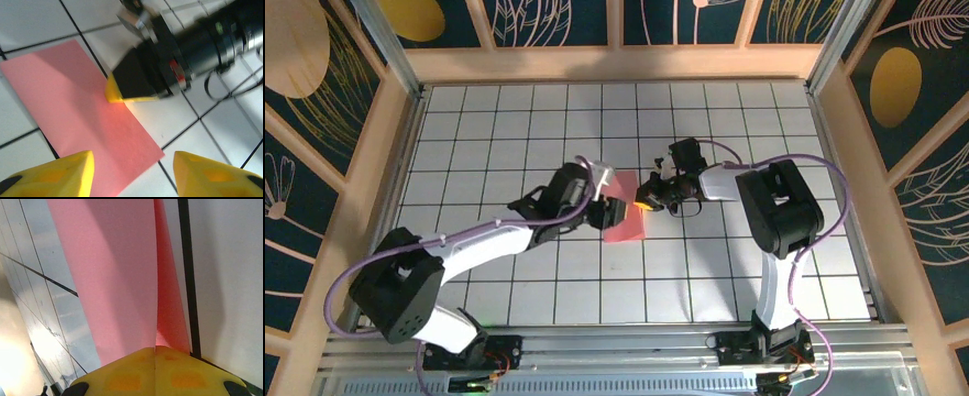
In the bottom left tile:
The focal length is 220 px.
Measured along the approach axis, the fingertips are short of the paper near (110,253) by 30 mm.
Laterally, the paper near (110,253) lies away from the gripper tips by 21 mm to the left.
Seen from the hand camera, aiming at the paper near (110,253) calls for a shift up.
